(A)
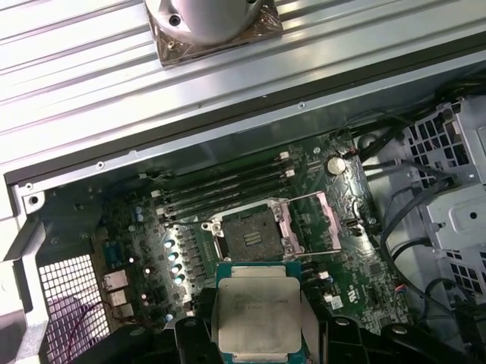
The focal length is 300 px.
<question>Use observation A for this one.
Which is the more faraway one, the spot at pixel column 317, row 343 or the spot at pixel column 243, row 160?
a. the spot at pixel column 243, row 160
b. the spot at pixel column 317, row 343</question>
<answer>a.</answer>
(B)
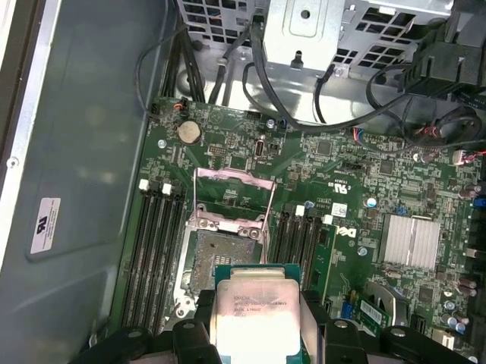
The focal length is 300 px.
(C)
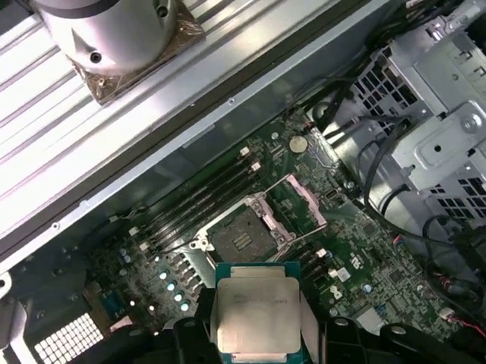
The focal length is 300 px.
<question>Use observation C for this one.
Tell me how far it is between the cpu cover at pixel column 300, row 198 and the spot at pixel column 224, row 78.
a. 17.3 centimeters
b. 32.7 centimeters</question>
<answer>a.</answer>
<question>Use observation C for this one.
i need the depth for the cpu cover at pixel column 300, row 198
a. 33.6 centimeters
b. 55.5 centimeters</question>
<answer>a.</answer>
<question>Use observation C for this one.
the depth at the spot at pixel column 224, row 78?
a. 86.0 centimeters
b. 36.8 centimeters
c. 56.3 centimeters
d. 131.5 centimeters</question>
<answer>b.</answer>
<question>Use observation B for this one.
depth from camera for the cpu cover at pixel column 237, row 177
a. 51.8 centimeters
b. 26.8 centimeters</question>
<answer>b.</answer>
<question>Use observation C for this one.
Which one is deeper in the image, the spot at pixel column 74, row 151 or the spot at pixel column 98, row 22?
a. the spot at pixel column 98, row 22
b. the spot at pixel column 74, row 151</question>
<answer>b.</answer>
